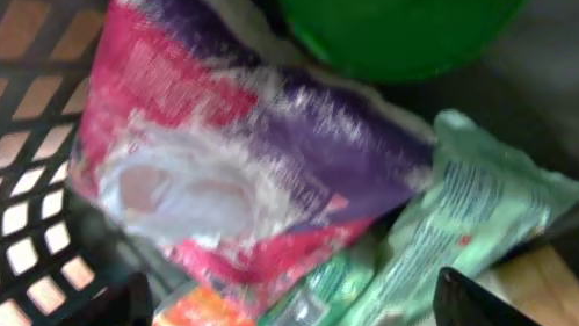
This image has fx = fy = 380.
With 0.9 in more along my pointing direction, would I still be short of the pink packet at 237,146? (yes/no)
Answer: yes
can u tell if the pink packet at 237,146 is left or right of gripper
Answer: left
